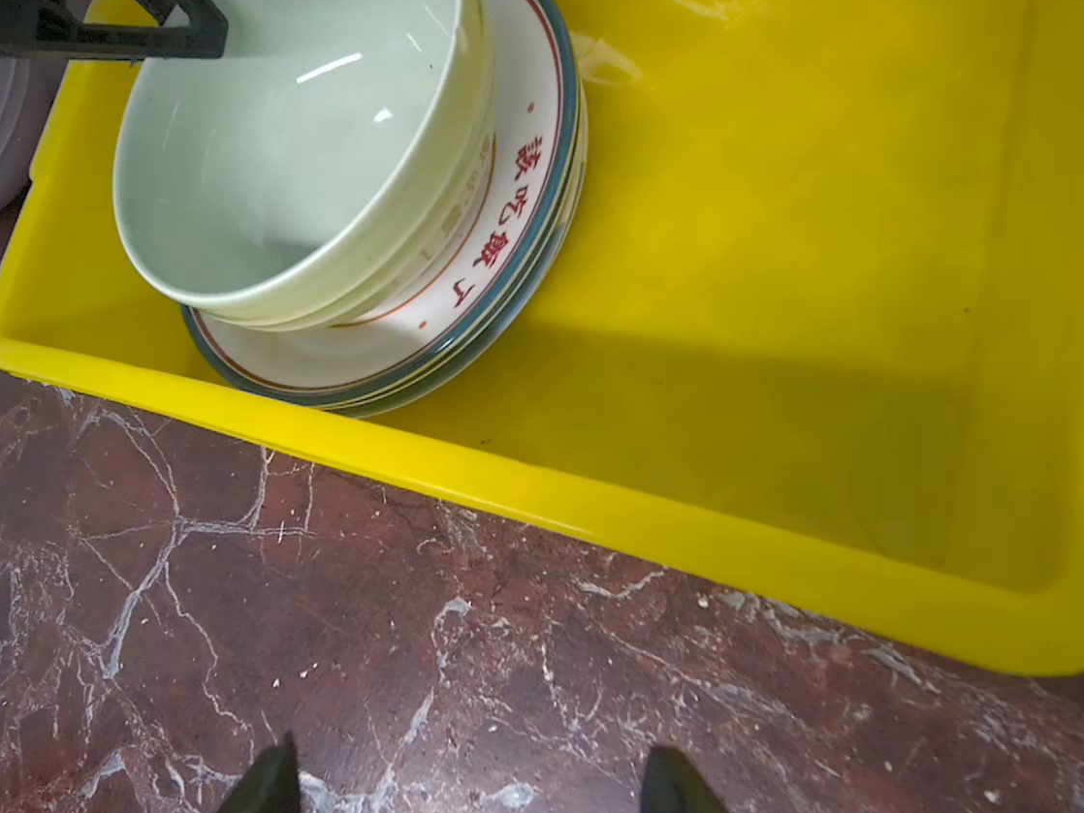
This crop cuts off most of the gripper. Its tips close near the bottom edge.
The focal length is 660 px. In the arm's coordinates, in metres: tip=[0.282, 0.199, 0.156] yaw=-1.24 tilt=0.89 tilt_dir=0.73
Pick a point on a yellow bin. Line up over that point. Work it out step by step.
Yellow bin: pixel (936, 54)
Where the gripper would land: (643, 702)
Offset right in the picture ≈ 0.118 m
Offset up in the picture ≈ 0.193 m
Picture right, in the arm's axes = (cos(yaw), sin(yaw)) = (cos(-1.24), sin(-1.24)) = (0.325, -0.946)
Picture up, in the arm's axes = (-sin(yaw), cos(yaw)) = (0.946, 0.325)
Move = offset right × picture right + offset up × picture up = 0.118 × (0.325, -0.946) + 0.193 × (0.946, 0.325) = (0.221, -0.049) m
Goal = tip + move = (0.282, 0.199) + (0.221, -0.049) = (0.503, 0.150) m
Length of the move = √(0.221² + (-0.049)²) = 0.226 m
Lined up before the move (within 0.02 m)? 0.226 ≥ 0.02, so no
